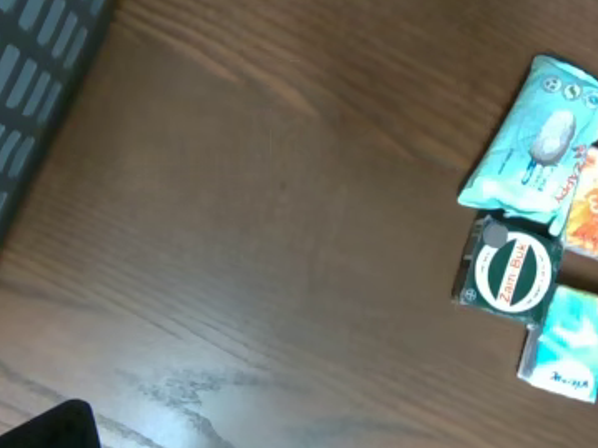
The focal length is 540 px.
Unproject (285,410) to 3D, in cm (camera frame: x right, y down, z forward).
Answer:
(-0.9, 13.3, 38.3)

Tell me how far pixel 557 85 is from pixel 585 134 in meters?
0.041

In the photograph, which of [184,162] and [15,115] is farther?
[184,162]

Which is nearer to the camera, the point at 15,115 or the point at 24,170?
the point at 15,115

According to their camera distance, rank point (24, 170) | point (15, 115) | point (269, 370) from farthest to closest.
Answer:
1. point (269, 370)
2. point (24, 170)
3. point (15, 115)

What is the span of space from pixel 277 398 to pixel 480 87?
0.272 meters

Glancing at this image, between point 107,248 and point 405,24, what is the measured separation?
26.6 cm

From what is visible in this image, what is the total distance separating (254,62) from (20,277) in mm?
217

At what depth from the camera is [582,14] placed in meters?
0.399

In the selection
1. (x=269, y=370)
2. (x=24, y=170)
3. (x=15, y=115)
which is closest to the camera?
(x=15, y=115)

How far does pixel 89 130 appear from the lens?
388 mm

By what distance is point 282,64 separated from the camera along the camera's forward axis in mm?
392

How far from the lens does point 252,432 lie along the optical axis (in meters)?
0.382

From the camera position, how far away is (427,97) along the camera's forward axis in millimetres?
394

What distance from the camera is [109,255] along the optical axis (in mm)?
385

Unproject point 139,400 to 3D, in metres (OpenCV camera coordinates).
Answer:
(-0.109, 0.122, 0.382)

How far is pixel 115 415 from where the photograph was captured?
38.1 centimetres

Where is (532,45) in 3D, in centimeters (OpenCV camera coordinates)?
(17.7, -13.5, 39.7)

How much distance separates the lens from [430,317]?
38.7cm

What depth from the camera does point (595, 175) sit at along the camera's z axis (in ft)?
1.191

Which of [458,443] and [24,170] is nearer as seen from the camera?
[24,170]

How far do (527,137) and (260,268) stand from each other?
20.8 cm

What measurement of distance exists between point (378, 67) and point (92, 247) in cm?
23.8
